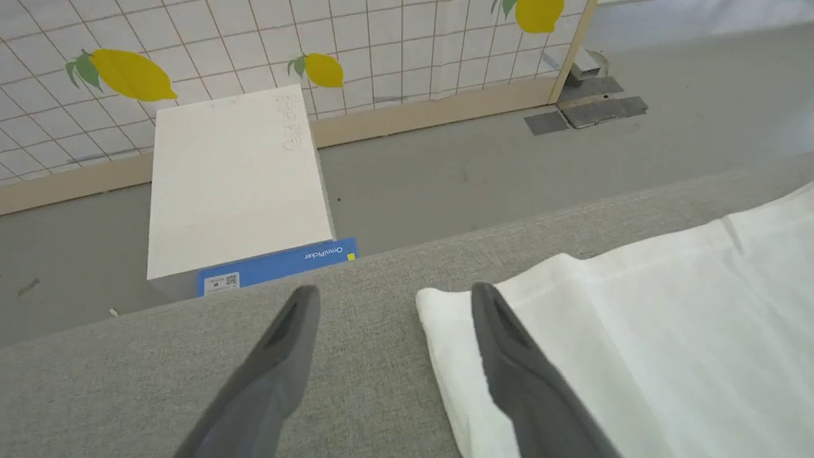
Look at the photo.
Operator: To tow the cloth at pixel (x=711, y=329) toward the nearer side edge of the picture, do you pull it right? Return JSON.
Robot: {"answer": "yes"}
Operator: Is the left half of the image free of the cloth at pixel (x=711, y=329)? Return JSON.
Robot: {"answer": "yes"}
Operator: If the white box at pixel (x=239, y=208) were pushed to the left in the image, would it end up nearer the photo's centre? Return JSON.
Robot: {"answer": "no"}
